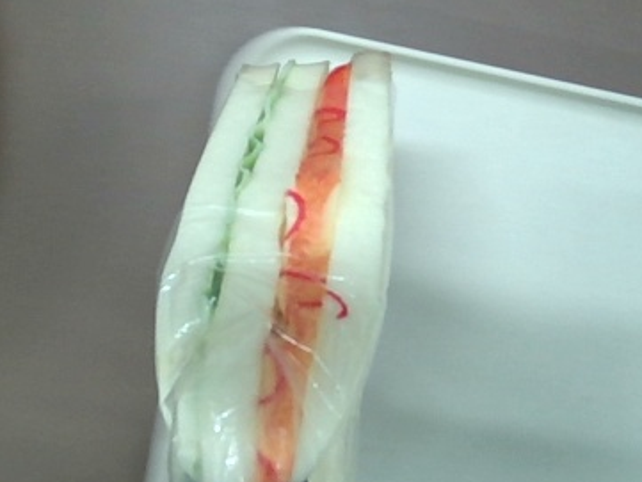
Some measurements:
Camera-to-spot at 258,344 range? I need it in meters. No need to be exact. 0.14 metres
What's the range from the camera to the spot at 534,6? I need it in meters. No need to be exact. 0.29 metres
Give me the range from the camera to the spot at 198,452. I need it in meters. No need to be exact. 0.13 metres
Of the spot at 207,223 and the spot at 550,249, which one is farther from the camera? the spot at 550,249
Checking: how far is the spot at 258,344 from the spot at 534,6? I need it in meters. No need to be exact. 0.22 metres
